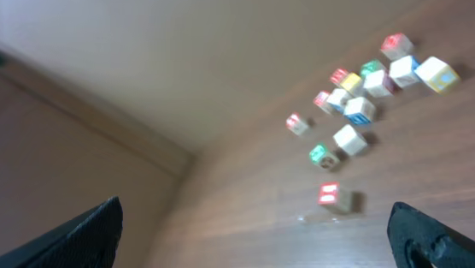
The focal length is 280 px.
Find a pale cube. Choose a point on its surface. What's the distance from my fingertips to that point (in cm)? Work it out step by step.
Where the fingertips would meet: at (254, 215), depth ≈ 9.5 cm
Pale cube: at (403, 74), depth ≈ 39.5 cm
Forward = object depth - fingertip depth = 39.5 - 9.5 = 30.0 cm
Right of the fingertips ≈ 21.2 cm
Down from the fingertips ≈ -8.9 cm
Straight-line distance = √(forward² + right² + down²) = √(30.0² + 21.2² + (-8.9)²) = 37.8 cm
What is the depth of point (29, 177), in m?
0.81
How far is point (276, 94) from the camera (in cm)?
78.0
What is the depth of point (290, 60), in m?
0.68
